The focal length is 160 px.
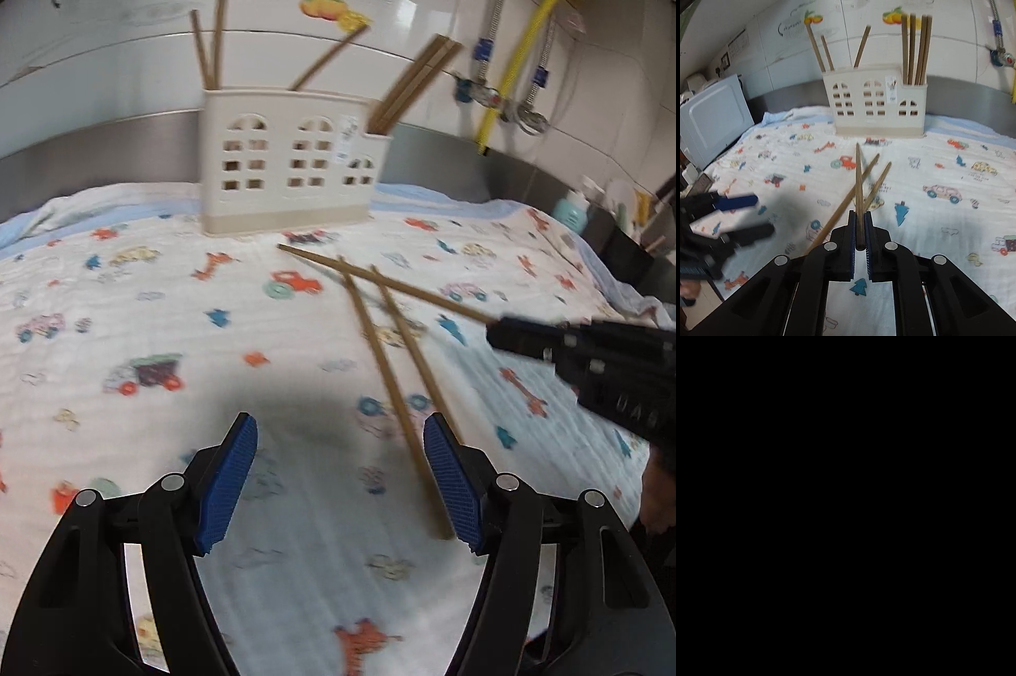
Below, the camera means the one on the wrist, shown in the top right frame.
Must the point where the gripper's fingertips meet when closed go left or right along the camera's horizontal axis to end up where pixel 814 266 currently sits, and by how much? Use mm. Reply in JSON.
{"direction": "left", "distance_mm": 25}

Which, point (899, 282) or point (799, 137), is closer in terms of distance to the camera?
point (899, 282)

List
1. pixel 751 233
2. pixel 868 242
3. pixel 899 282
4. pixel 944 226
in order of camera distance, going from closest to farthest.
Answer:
pixel 899 282 < pixel 868 242 < pixel 751 233 < pixel 944 226

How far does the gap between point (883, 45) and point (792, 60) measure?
11.64 inches

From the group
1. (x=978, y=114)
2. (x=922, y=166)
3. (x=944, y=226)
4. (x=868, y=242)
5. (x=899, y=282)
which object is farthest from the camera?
(x=978, y=114)

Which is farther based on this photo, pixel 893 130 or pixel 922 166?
pixel 893 130

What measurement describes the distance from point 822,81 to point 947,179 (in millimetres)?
403

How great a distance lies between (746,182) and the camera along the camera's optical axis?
28.0 centimetres

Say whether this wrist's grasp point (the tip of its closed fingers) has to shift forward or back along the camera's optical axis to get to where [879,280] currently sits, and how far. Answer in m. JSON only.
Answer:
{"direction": "back", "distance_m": 0.063}

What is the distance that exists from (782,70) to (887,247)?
594 millimetres

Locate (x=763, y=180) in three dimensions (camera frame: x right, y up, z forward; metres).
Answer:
(-0.163, -0.023, 0.274)

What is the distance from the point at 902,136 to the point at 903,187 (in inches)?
5.36

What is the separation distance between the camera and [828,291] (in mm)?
120

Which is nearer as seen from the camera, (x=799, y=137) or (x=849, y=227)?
(x=849, y=227)

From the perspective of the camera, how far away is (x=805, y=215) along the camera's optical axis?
199 mm

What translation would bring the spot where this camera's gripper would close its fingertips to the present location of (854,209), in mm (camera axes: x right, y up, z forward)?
(-1, -9, 66)

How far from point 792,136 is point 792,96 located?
7.19 inches

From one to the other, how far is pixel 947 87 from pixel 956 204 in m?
0.29

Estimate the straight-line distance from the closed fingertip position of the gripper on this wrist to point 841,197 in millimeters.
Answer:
87

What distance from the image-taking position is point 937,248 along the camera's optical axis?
13.2cm

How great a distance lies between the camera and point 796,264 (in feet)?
0.23

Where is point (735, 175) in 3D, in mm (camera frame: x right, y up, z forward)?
(-271, -14, 312)

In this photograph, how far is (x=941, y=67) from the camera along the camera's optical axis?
280 millimetres

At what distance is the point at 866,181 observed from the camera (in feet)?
0.74

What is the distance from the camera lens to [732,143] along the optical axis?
490 millimetres

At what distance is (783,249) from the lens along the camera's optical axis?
164 mm

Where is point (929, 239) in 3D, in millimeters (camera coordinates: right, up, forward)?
(87, -77, 142)
